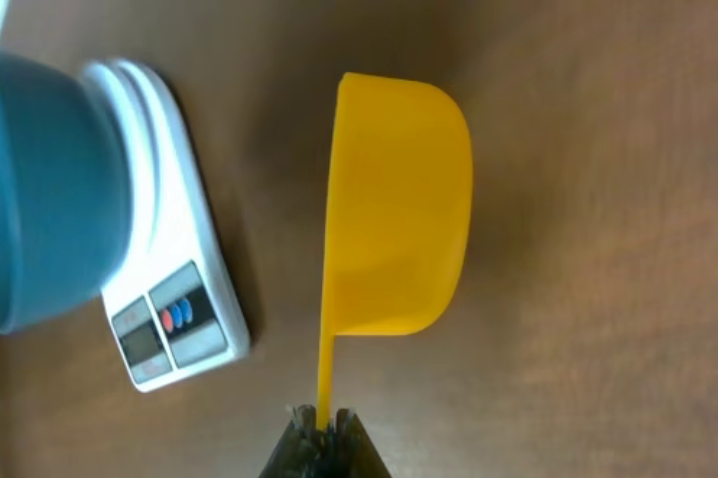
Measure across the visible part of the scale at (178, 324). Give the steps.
Real size: about 20.7 cm
Edges: (98, 63), (192, 374)
Apparent size = sqrt((192 - 98)^2 + (374 - 63)^2) = 325 px
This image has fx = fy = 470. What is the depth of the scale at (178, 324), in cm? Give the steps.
Depth = focal length * real size / apparent size = 470 * 20.7 / 325 = 29.9 cm
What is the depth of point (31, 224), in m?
0.224
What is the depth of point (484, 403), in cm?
17.7
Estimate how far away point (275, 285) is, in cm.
25.6
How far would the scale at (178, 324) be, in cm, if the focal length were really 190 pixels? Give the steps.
Depth = focal length * real size / apparent size = 190 * 20.7 / 325 = 12.1 cm
